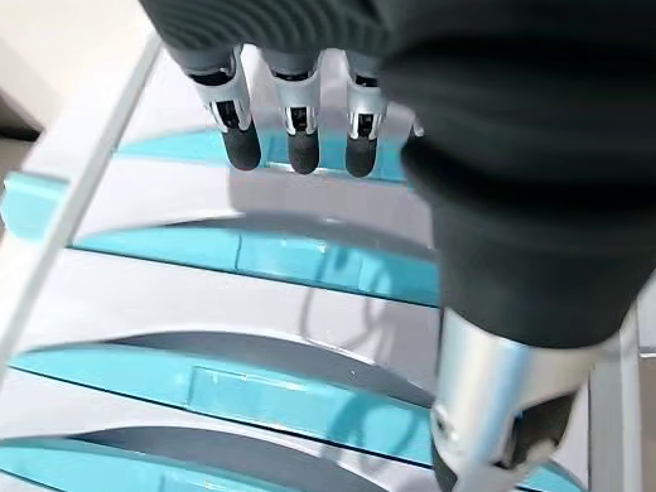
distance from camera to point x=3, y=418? 27.4 cm
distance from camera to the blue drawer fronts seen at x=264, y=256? 29.9 cm
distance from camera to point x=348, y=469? 22.3 cm
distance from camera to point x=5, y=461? 25.6 cm
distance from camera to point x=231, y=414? 24.3 cm
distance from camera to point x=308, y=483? 22.2 cm
